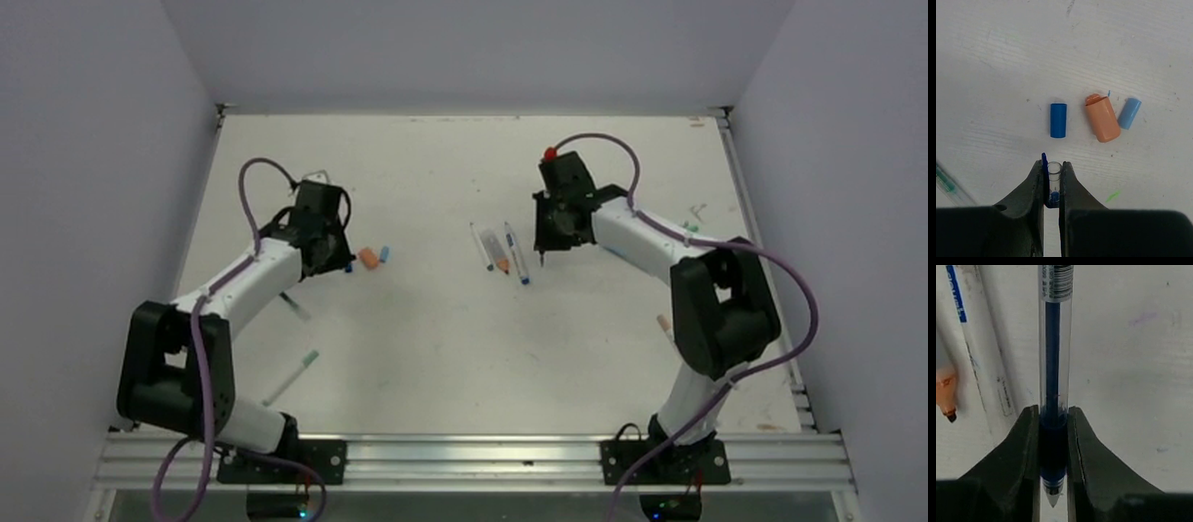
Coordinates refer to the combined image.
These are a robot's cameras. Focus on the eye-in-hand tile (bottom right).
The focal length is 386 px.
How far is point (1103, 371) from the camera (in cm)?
19.4
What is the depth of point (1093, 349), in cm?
19.2
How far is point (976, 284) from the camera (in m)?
0.183
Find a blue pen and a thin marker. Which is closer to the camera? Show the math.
Blue pen: at (1056, 277), depth ≈ 9.9 cm
Thin marker: at (972, 346), depth ≈ 18.8 cm
Depths: 9.9 < 18.8
Closer: blue pen
